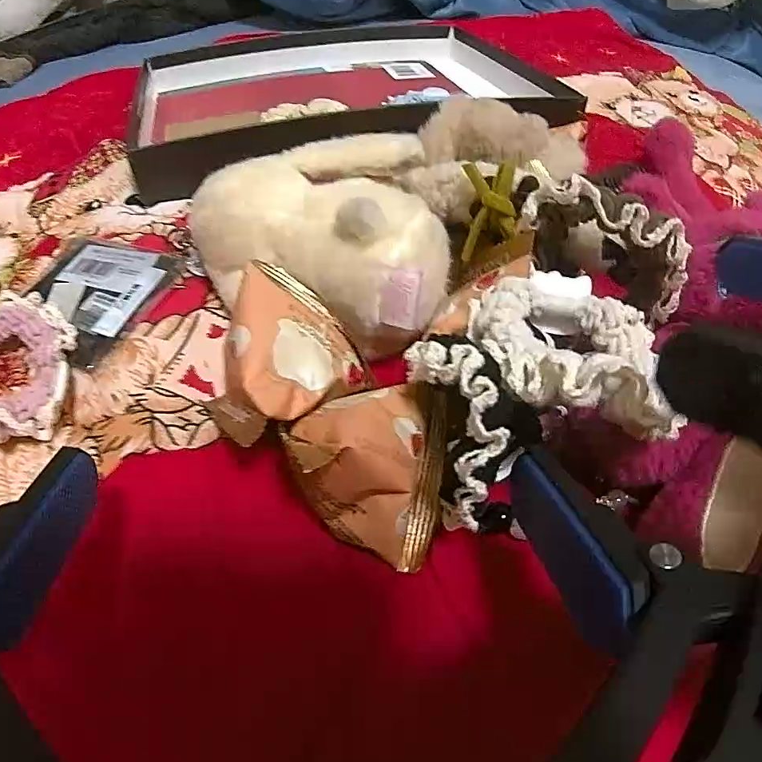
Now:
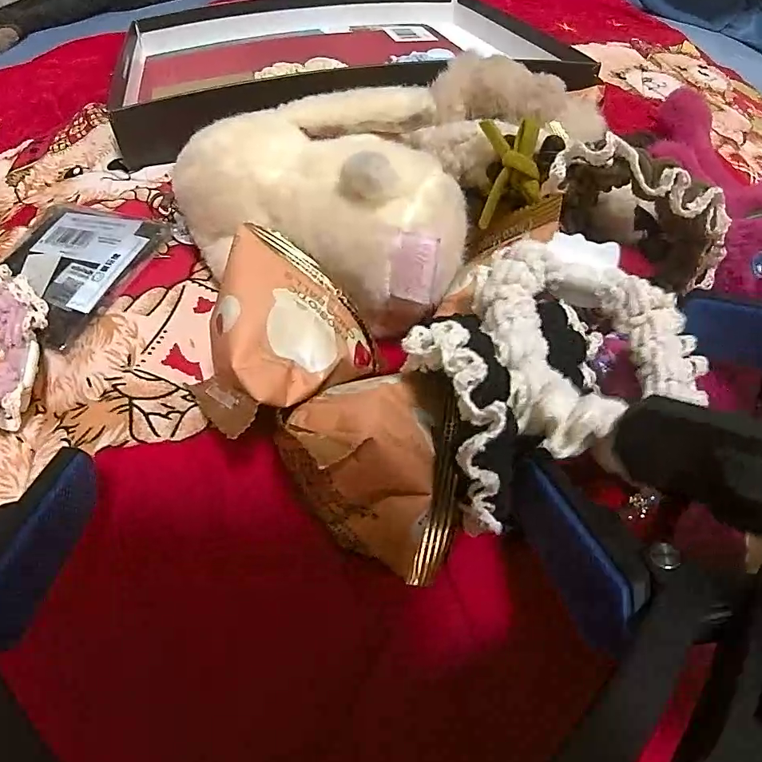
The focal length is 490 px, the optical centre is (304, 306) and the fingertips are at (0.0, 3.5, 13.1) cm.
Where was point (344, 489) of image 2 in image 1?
[333, 489]
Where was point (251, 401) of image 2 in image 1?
[260, 415]
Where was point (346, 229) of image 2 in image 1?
[342, 266]
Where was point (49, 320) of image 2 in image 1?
[78, 343]
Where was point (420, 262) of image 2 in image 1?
[405, 293]
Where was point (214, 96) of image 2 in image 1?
[224, 138]
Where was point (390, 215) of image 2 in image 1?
[379, 253]
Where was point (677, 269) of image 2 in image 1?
[643, 293]
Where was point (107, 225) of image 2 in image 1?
[127, 257]
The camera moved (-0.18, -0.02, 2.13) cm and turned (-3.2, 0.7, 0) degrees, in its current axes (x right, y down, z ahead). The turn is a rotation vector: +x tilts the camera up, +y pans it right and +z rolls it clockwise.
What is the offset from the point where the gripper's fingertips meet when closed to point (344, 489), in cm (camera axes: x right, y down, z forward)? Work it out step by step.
Same point in image 1: (333, 489)
Lens distortion: small
Without the rotation = (333, 489) rotated by (3.2, -0.7, 0) degrees = (327, 458)
Disparity in y = 458 − 489 = -31 px
Pixels from centre = 458 − 306 = 152 px
Depth = (focal length × move down − pixels from centre × move ahead) / disparity = (490 × (-0.02) − 152 × 2.13) / (-31) = (-9.8 − 323.76) / (-31) = -333.56 / (-31) = 10.8 cm
Right of the camera ≈ 0.9 cm
Down from the camera ≈ 4.2 cm
Offset = (right, down, depth) − fingertips = (0.9, 4.2, 10.8) − (0.0, 3.5, 13.1) = (0.9, 0.7, -2.3) cm
Is that point where the fingertips would close? yes
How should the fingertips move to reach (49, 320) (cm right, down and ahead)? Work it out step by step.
Same point in image 1: (78, 343)
Lens distortion: too large to triangulate
Estimated depth ≈ 15.9 cm
Right of the camera ≈ -9.1 cm
Down from the camera ≈ 0.5 cm
Offset = (right, down, depth) − fingertips = (-9.1, 0.5, 15.9) − (0.0, 3.5, 13.1) = (-9.1, -3.0, 2.8) cm
Is that point where the fingertips would close? no
